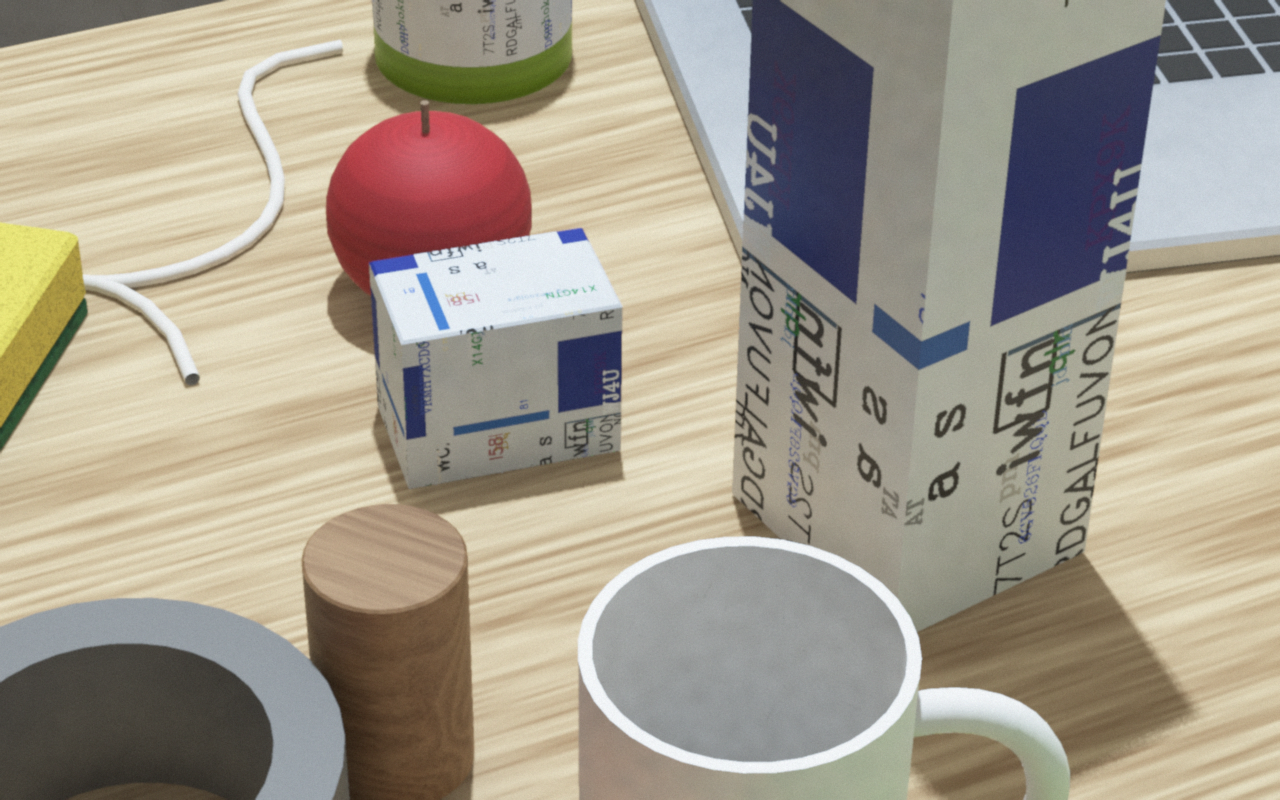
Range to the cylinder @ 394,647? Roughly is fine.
659mm
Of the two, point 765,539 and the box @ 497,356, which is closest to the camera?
Point 765,539
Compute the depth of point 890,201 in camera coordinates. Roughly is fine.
672mm
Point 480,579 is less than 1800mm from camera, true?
Yes
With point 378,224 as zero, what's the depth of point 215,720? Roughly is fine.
-144mm
